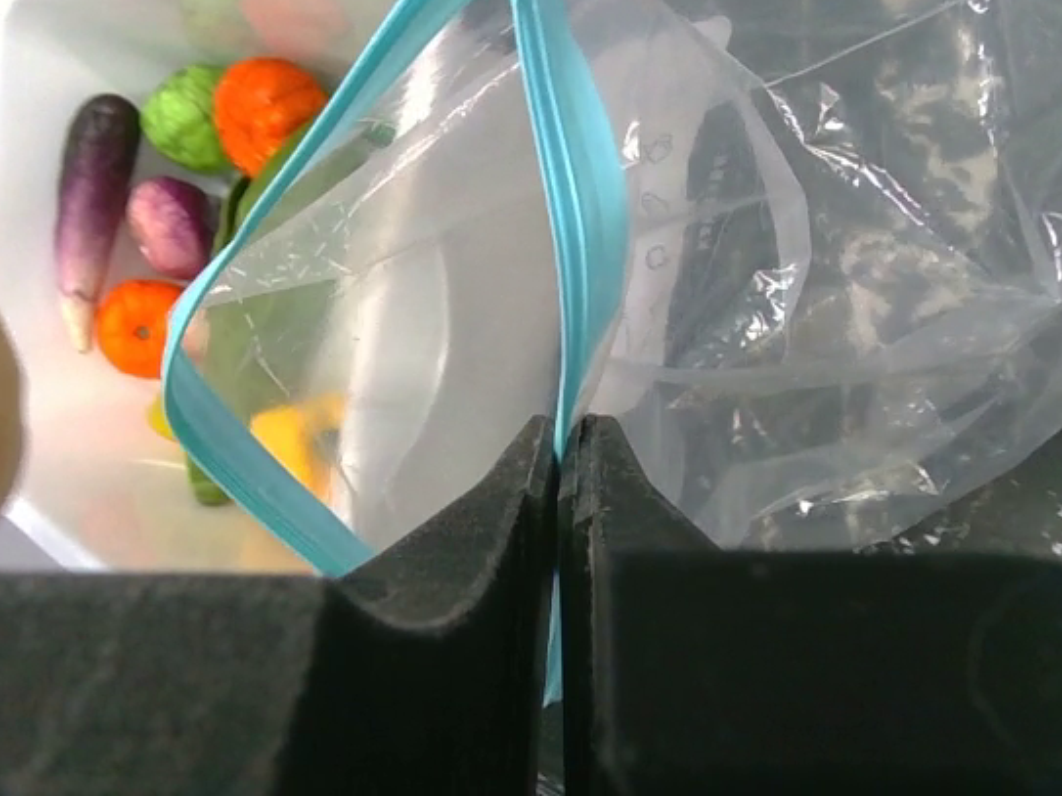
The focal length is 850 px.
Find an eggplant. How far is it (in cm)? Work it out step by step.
Location: (100, 145)
Endpoints: (65, 324), (111, 94)
Span in pixels = sqrt((111 - 65)^2 + (324 - 94)^2) = 235 px
True span ≈ 15.6 cm
Distance = focal length * true span / span in pixels = 850 * 15.6 / 235 = 56.4 cm
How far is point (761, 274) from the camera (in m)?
0.36
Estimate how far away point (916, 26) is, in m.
0.37
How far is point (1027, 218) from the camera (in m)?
0.34
